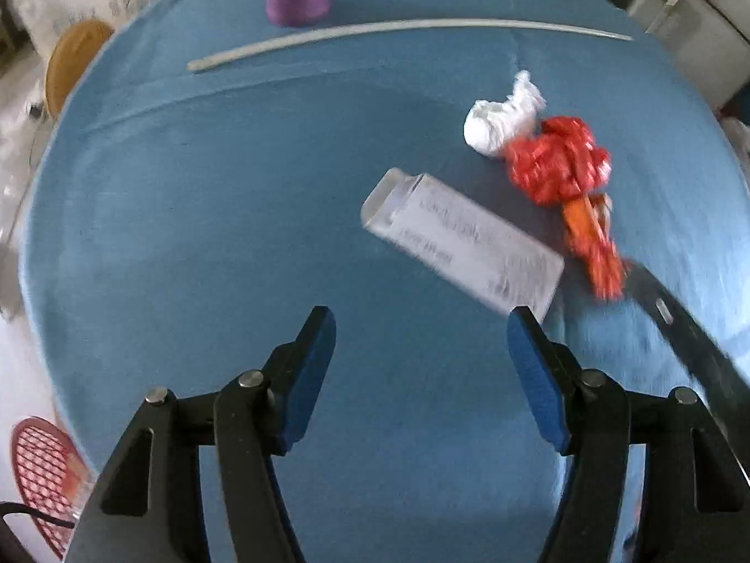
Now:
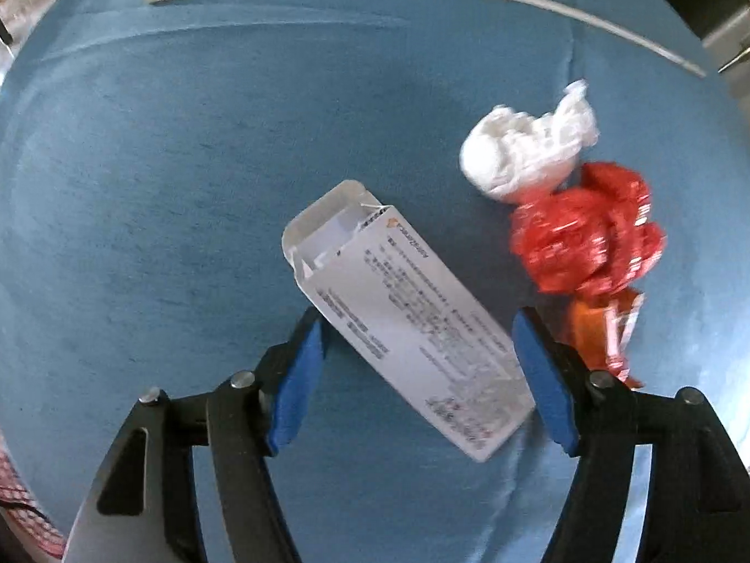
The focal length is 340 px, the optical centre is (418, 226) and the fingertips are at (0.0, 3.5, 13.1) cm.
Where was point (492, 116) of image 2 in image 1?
[476, 107]
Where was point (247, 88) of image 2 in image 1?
[299, 124]
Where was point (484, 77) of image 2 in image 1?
[463, 85]
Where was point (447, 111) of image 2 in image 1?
[445, 112]
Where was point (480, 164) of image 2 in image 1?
[477, 136]
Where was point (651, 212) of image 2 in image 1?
[595, 140]
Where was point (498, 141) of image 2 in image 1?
[484, 120]
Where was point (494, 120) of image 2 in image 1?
[478, 108]
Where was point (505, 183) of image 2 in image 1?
[495, 143]
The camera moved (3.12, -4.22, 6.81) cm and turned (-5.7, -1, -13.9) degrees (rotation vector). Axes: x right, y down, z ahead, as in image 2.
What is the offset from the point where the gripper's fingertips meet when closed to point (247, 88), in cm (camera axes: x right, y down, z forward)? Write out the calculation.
In image 1: (299, 124)
Lens distortion: too large to triangulate
Depth by eye ≈ 14.0 cm
Right of the camera ≈ -8.3 cm
Down from the camera ≈ -6.7 cm
From the fingertips = (right, down, depth) - fingertips = (-8.3, -6.7, 14.0) - (0.0, 3.5, 13.1) = (-8.3, -10.2, 0.9) cm
Is that point where the fingertips would close? no
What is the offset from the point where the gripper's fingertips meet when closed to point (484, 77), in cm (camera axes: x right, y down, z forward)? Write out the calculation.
In image 1: (463, 85)
Lens distortion: too large to triangulate
Depth by eye ≈ 17.7 cm
Right of the camera ≈ 3.7 cm
Down from the camera ≈ -8.4 cm
From the fingertips = (right, down, depth) - fingertips = (3.7, -8.4, 17.7) - (0.0, 3.5, 13.1) = (3.7, -11.9, 4.6) cm
Is that point where the fingertips would close? no
